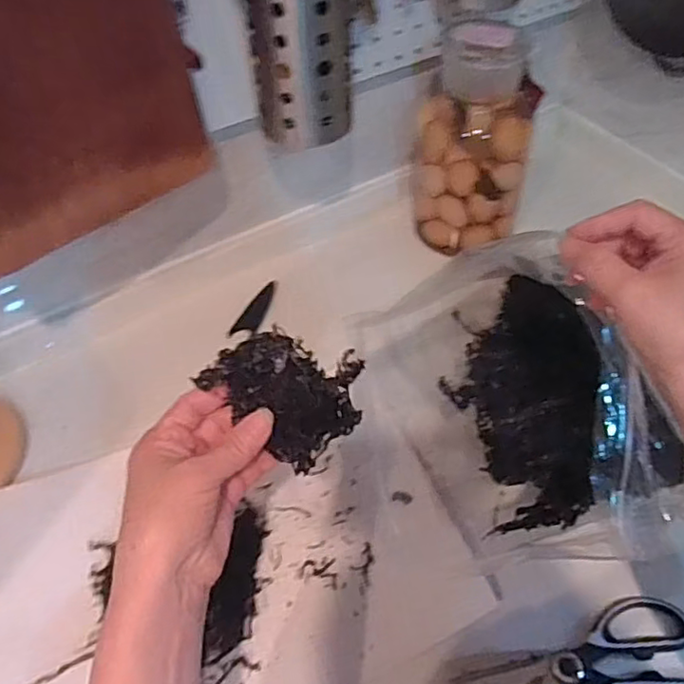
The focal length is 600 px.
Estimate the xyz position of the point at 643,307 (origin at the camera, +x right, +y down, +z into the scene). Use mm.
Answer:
(157, -18, 303)

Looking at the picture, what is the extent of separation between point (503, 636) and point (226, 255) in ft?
1.694

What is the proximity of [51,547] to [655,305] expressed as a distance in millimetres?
548

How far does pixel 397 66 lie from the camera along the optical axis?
28.37 inches

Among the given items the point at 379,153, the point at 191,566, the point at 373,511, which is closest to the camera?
the point at 191,566

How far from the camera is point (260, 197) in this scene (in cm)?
77.0

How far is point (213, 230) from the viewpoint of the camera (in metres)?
0.755

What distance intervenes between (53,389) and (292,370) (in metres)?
0.440

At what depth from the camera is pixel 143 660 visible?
311mm

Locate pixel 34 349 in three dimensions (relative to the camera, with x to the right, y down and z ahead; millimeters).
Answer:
(-343, 5, 703)

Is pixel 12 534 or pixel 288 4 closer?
pixel 288 4

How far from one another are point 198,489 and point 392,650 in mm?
266

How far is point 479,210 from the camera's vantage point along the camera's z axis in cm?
74.8

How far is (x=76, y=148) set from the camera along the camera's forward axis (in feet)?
1.653

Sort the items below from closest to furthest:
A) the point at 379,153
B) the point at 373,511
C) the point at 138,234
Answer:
the point at 373,511 < the point at 138,234 < the point at 379,153

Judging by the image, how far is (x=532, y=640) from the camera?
0.494 metres

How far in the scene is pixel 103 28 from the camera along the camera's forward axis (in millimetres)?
468

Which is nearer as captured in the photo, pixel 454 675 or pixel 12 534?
pixel 454 675

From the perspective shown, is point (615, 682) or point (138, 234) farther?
point (138, 234)

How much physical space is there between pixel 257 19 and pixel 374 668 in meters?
0.550

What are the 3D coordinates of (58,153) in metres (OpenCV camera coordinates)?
(-0.230, -0.155, 0.496)

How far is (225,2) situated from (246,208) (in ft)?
0.846

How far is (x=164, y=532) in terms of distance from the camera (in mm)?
325
